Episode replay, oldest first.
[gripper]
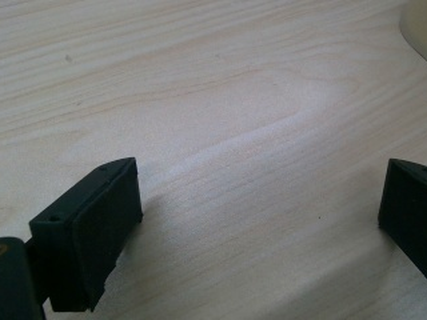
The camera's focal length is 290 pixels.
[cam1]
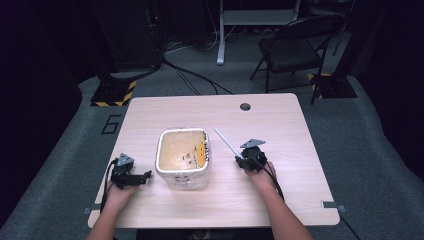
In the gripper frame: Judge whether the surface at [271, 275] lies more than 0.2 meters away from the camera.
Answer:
no
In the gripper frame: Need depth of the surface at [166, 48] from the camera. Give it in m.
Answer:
0.190
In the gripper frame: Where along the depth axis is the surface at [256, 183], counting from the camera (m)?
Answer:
0.142
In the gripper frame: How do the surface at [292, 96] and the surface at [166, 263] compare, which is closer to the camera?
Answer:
surface at [166, 263]
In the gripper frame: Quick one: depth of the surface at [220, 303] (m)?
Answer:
0.118
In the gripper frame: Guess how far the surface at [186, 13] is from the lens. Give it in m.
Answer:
0.205
